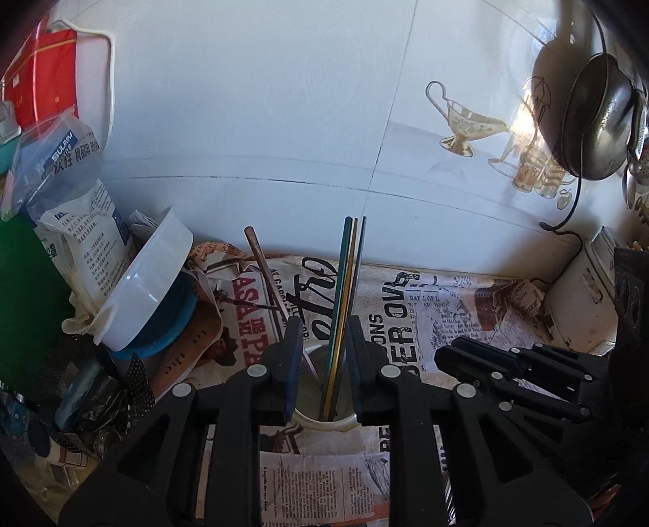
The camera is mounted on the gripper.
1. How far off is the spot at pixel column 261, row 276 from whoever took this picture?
38.9 cm.
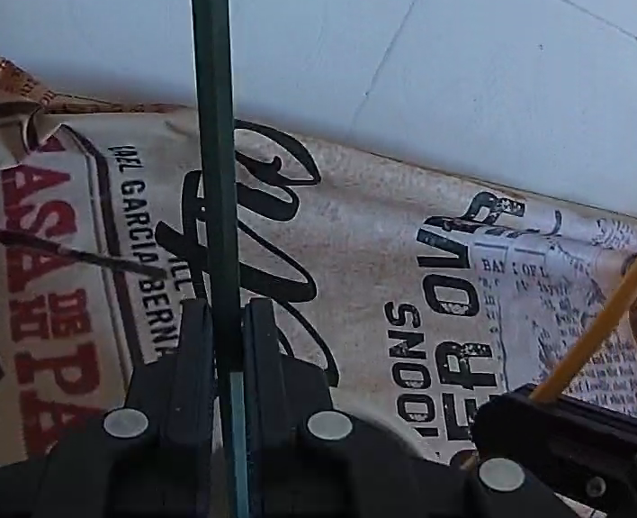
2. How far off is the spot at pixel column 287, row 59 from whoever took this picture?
25.5 cm.
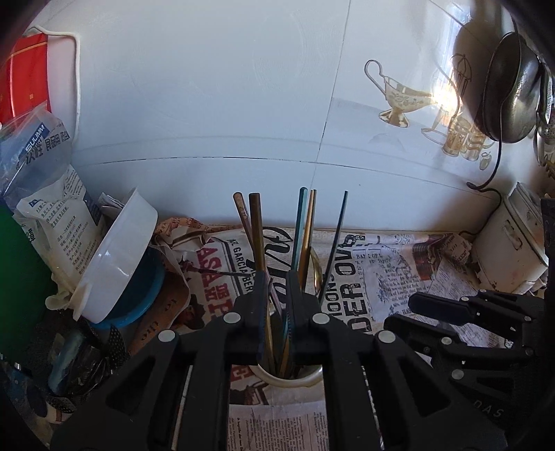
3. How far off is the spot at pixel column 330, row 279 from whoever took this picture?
35.6 cm.
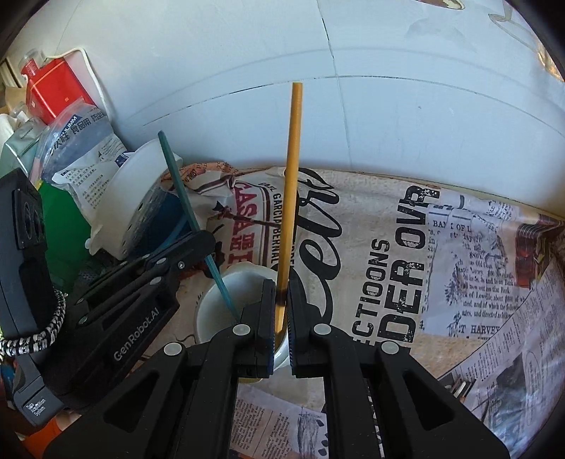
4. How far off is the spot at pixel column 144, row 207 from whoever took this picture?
24.0 cm.
